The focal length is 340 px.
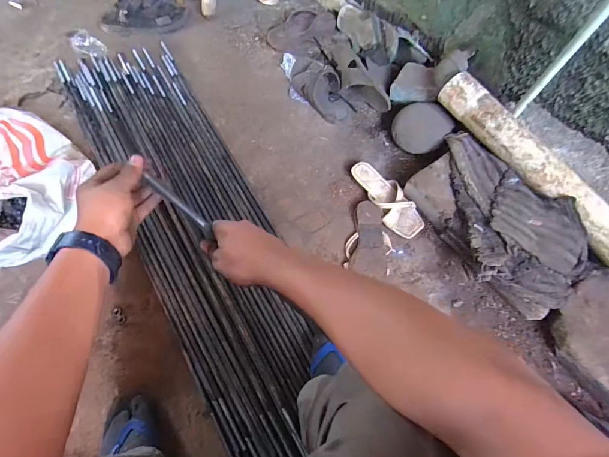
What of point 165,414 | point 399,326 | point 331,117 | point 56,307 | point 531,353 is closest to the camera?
point 399,326

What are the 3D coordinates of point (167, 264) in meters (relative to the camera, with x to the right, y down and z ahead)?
(-0.313, 0.081, 0.767)

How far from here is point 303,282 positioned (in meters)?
0.32

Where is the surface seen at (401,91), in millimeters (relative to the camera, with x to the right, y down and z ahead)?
(291, -412, 1010)

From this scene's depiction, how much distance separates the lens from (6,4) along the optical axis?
1.20 metres

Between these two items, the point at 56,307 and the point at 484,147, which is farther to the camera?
the point at 484,147

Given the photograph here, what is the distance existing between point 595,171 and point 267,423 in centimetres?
100.4

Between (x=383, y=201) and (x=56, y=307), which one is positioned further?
(x=383, y=201)

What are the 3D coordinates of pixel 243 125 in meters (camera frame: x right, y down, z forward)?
(-0.182, -0.309, 1.004)

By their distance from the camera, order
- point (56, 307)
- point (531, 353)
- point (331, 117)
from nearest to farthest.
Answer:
point (56, 307) → point (531, 353) → point (331, 117)

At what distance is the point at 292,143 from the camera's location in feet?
3.22

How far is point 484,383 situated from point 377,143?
2.871 feet

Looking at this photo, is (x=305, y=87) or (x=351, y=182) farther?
(x=305, y=87)

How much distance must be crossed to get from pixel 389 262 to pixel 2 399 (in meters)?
0.73

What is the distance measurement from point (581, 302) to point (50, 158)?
1305 mm

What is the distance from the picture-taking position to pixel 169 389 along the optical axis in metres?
0.68

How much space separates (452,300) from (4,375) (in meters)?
0.79

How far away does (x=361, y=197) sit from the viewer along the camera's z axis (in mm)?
899

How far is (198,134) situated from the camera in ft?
3.14

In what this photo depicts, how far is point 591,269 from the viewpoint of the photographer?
2.476 ft

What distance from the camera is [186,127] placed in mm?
964

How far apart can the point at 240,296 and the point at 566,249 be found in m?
0.74

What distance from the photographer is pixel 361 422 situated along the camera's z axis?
24.8 cm
